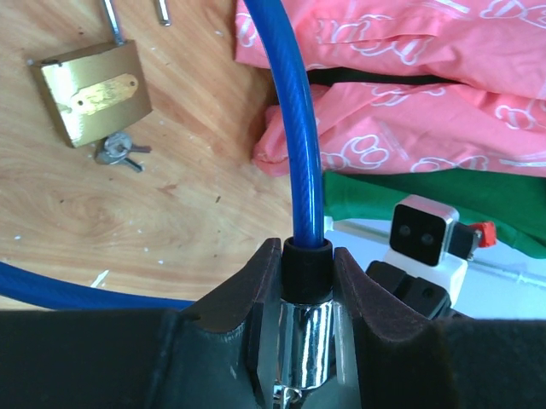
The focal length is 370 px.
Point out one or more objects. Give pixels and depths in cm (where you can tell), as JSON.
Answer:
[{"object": "brass padlock", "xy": [96, 92], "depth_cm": 23.7}, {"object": "blue cable", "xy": [299, 128]}]

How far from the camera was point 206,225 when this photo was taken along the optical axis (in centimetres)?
40.4

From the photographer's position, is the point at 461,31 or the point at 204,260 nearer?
the point at 461,31

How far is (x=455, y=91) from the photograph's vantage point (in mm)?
281

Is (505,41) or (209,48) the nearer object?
(505,41)

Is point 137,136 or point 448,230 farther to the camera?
point 137,136

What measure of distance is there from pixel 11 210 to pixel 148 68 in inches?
5.27

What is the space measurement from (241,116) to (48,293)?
11.61 inches

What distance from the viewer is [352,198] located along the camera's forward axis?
371 millimetres

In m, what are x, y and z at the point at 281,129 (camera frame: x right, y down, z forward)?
(0.009, -0.076, 0.373)

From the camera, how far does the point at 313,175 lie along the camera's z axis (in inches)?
4.87

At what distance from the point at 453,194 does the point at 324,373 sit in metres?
0.254

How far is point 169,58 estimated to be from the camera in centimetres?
30.0

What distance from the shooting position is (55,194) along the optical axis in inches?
9.85

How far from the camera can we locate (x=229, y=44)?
358mm

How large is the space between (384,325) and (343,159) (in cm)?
28.2

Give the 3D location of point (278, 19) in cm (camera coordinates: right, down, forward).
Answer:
(0.2, -5.9, 11.7)

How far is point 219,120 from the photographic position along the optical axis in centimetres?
37.6
